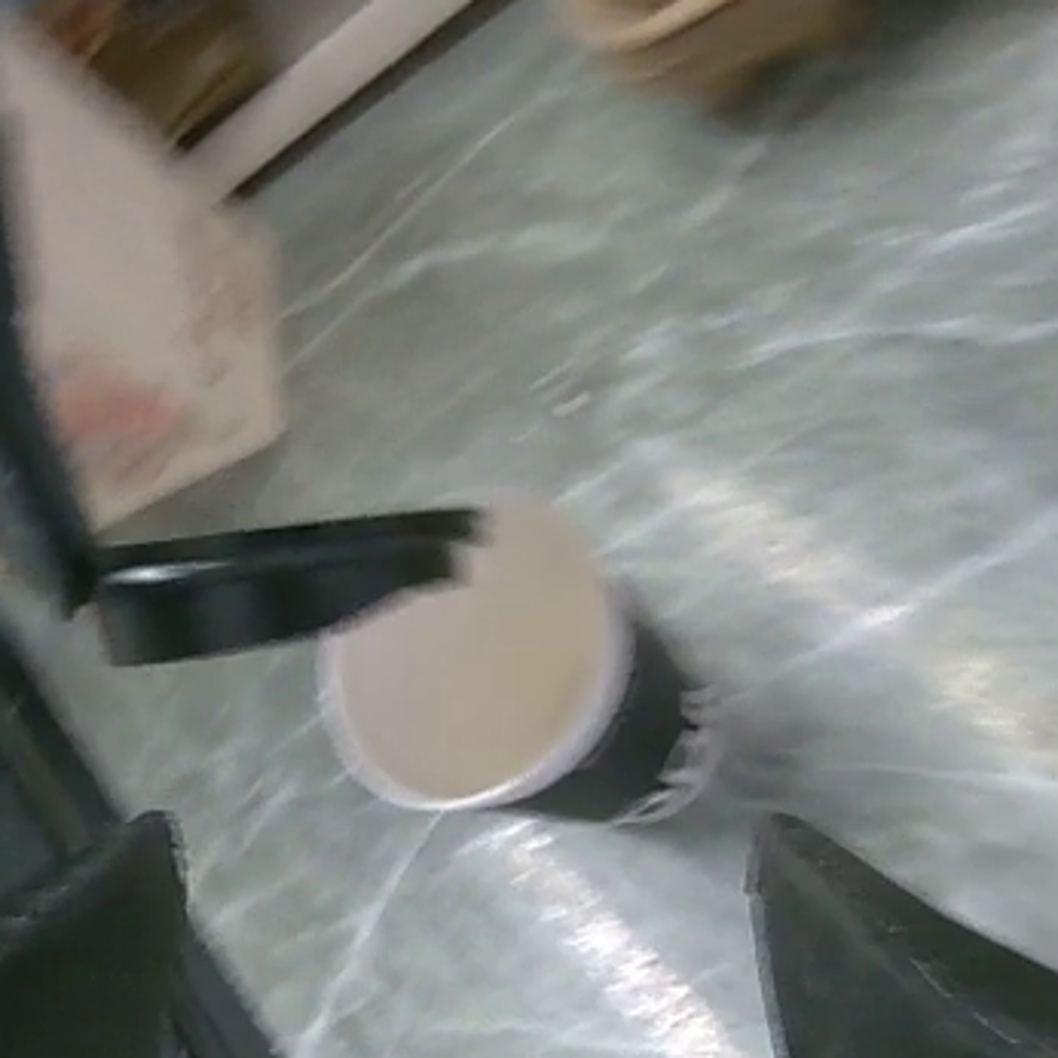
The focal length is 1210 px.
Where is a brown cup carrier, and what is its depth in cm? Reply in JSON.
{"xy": [683, 29], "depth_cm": 39.8}
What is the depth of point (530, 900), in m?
0.413
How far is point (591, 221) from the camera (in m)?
0.480
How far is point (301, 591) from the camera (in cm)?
21.7
